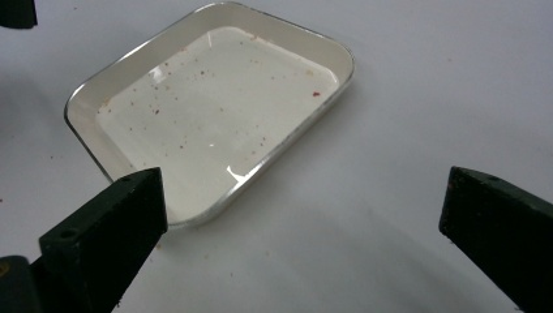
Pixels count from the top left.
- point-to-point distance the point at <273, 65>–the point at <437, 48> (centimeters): 10.9
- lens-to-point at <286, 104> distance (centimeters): 17.5
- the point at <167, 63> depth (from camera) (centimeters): 22.2
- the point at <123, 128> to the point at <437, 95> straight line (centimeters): 19.9
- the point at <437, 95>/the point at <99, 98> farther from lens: point at <99, 98>
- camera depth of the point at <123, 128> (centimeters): 18.9
